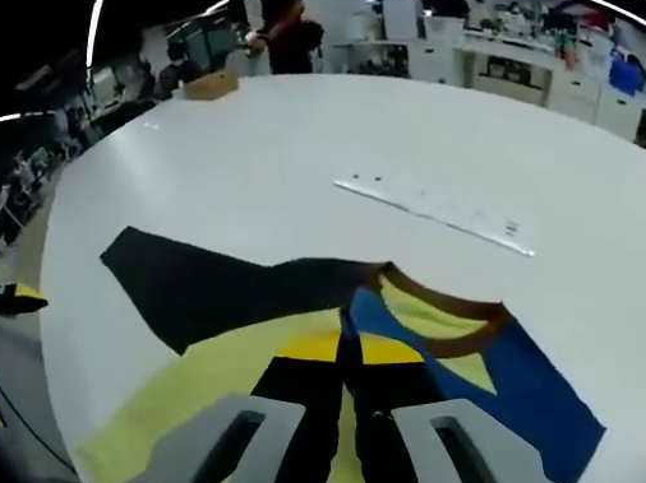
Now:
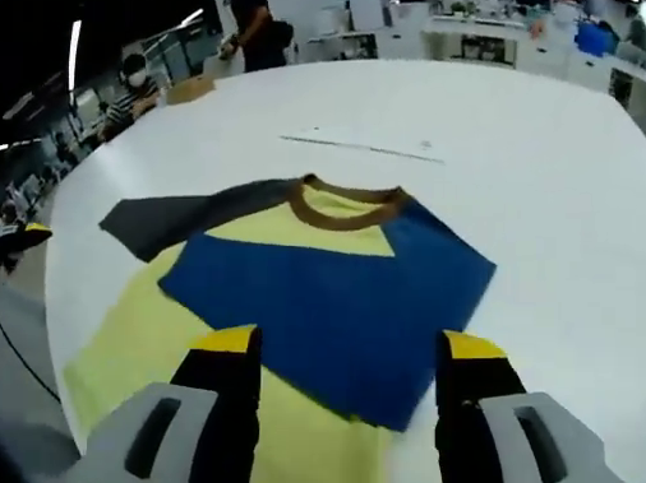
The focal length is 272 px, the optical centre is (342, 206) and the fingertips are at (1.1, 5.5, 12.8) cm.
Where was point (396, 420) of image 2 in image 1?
out of view
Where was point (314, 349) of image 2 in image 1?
out of view
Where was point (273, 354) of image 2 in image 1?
out of view
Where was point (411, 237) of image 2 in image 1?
[513, 370]
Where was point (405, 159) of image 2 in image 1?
[485, 245]
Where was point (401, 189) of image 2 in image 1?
[503, 305]
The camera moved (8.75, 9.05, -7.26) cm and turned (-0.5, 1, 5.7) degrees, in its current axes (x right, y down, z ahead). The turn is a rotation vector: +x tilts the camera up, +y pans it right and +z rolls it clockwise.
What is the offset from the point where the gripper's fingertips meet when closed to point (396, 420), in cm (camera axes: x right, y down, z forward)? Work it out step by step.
Match in image 1: out of view, so can't triangulate
Estimated depth ≈ 12.8 cm
Right of the camera ≈ 3.4 cm
Down from the camera ≈ 13.4 cm
Offset = (right, down, depth) - fingertips = (3.4, 13.4, 12.8) - (1.1, 5.5, 12.8) = (2.3, 7.9, 0.0) cm
Would closing now pinch that exact spot? no
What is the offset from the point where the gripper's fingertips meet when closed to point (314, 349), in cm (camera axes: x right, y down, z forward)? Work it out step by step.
Match in image 1: out of view, so can't triangulate
Estimated depth ≈ 17.5 cm
Right of the camera ≈ -2.0 cm
Down from the camera ≈ 10.3 cm
Offset = (right, down, depth) - fingertips = (-2.0, 10.3, 17.5) - (1.1, 5.5, 12.8) = (-3.1, 4.8, 4.7) cm
Would closing now pinch that exact spot? no
